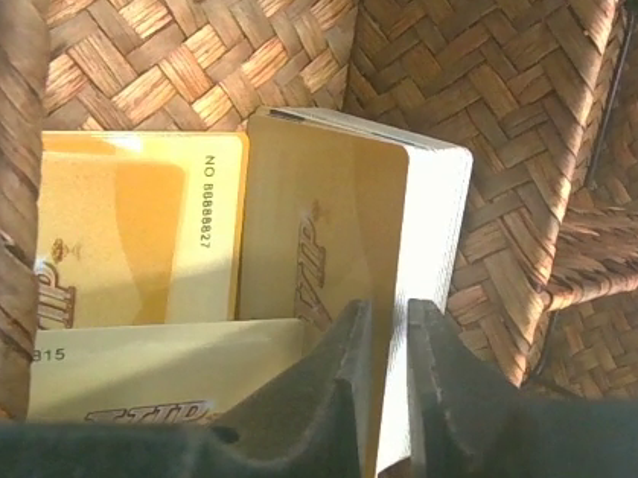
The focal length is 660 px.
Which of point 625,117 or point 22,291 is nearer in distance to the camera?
point 22,291

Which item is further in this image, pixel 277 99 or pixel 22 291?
pixel 277 99

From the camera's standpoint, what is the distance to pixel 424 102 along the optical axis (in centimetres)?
16.5

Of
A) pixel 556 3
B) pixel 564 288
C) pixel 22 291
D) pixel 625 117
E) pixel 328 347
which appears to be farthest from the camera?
pixel 625 117

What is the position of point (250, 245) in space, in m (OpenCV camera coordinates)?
(-0.017, 0.002, 0.169)

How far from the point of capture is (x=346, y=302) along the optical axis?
0.146 metres

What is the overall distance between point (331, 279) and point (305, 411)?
0.067 meters

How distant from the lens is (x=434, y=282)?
151 millimetres

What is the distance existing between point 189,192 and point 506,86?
0.077 metres

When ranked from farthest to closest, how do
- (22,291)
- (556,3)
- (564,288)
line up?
(564,288), (556,3), (22,291)

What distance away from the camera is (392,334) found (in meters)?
0.140

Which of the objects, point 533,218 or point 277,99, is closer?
point 533,218

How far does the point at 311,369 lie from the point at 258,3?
3.87 inches

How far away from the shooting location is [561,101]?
0.134m

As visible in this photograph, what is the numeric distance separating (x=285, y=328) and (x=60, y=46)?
7.6 centimetres

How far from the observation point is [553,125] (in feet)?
0.447

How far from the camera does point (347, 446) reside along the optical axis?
0.300 ft

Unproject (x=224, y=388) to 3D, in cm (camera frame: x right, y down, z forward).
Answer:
(-2.0, 3.2, 14.6)

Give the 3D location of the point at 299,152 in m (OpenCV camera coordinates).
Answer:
(-0.004, -0.020, 0.153)

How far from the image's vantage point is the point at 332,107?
18.5cm

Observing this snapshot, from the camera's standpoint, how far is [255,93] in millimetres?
169

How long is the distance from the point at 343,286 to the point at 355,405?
4.2 cm
